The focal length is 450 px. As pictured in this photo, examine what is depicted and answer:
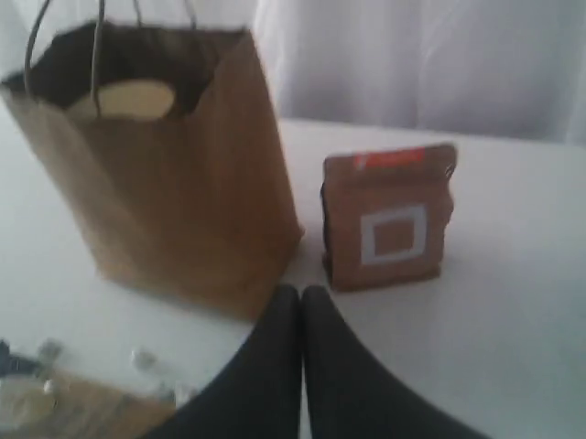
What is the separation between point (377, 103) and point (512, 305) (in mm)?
477

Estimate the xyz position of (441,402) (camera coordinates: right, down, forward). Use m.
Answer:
(0.130, 0.176, 0.395)

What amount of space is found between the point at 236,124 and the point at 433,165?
7.27 inches

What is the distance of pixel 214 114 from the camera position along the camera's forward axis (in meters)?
0.324

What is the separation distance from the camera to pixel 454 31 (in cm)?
71.6

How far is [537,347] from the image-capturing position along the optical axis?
1.418 feet

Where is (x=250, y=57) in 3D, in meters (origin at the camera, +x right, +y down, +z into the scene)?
(-0.034, -0.118, 0.372)

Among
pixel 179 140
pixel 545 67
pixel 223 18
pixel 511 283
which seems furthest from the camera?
pixel 223 18

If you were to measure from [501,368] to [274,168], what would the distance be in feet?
0.921

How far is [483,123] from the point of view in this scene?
0.799 meters

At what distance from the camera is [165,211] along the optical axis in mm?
360

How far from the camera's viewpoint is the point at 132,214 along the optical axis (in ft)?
1.220

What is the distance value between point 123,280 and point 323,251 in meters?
0.230

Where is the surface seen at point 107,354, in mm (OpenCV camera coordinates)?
(-179, 150, 443)

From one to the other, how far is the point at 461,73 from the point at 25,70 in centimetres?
63.5

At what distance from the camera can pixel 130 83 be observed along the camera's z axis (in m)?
0.364

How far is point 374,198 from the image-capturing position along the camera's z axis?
1.392 ft

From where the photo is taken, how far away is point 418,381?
0.411 metres

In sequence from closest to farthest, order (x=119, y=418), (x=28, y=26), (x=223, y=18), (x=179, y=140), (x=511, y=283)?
(x=179, y=140) → (x=119, y=418) → (x=511, y=283) → (x=223, y=18) → (x=28, y=26)

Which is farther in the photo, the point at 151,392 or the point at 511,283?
the point at 511,283

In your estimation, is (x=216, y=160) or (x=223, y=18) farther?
(x=223, y=18)

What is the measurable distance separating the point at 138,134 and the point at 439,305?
34.6cm
